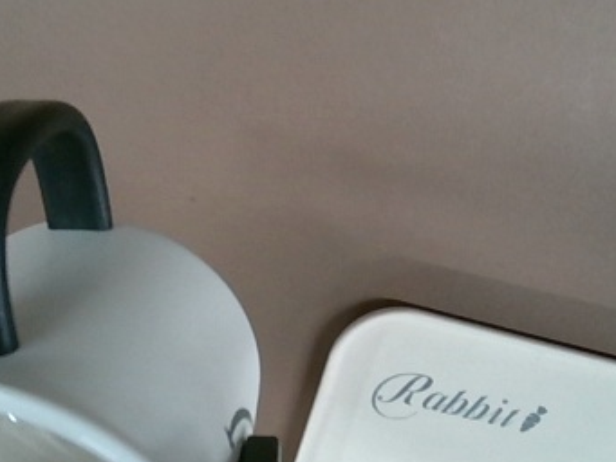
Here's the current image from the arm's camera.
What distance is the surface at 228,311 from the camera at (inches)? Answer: I'd say 6.5in.
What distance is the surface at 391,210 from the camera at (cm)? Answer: The depth is 32.2cm.
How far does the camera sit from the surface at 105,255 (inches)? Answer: Looks like 6.0in.
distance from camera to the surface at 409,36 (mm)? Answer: Maybe 301mm.
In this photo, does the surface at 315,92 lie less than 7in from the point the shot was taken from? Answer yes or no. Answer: no
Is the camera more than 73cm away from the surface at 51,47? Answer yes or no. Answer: no
